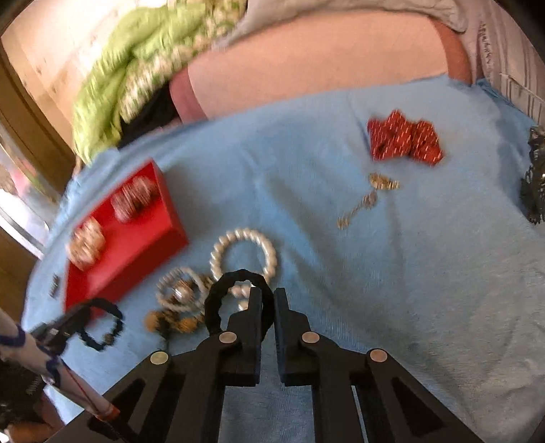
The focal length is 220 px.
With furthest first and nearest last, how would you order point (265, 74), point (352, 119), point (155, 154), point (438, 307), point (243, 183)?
point (155, 154) → point (265, 74) → point (352, 119) → point (243, 183) → point (438, 307)

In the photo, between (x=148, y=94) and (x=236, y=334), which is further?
(x=148, y=94)

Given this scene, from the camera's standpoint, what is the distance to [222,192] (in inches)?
10.75

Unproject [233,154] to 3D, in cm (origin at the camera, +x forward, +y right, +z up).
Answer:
(32.4, -5.8, 10.3)

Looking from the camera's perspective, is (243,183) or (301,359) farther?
(243,183)

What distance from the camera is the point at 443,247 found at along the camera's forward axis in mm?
142

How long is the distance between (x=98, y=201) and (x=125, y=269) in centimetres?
34.3

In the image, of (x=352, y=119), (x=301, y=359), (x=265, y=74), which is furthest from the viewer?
(x=265, y=74)

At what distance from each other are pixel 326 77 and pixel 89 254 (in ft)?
1.877

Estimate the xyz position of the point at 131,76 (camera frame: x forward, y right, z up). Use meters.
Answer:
(0.464, -0.421, 0.457)

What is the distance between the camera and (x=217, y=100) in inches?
18.36

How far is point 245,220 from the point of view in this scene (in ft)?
0.757

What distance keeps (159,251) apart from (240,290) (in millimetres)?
109

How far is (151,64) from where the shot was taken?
1.358 ft

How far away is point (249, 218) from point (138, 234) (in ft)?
0.582

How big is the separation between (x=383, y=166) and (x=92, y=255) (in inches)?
17.21

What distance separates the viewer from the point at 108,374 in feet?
0.492

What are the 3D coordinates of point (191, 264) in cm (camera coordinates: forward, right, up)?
(21.7, -8.5, -4.4)

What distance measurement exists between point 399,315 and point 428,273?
0.135 feet

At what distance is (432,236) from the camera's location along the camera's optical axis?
0.497 feet

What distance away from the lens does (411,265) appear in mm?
145

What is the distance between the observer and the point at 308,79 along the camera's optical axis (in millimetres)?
409

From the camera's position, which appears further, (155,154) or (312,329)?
(155,154)
